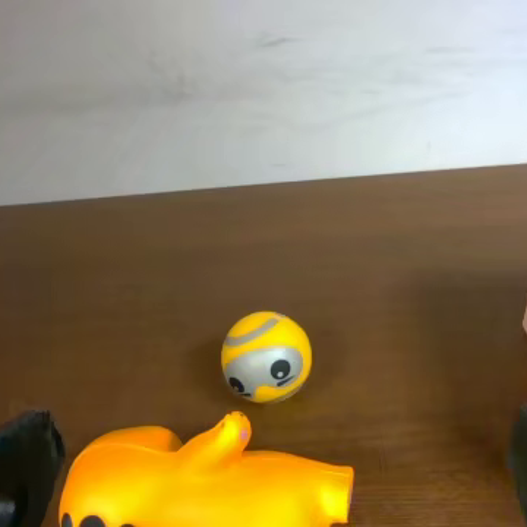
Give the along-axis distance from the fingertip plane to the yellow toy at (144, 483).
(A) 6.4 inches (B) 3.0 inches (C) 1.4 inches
(B) 3.0 inches
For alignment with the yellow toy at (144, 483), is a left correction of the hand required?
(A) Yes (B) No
(A) Yes
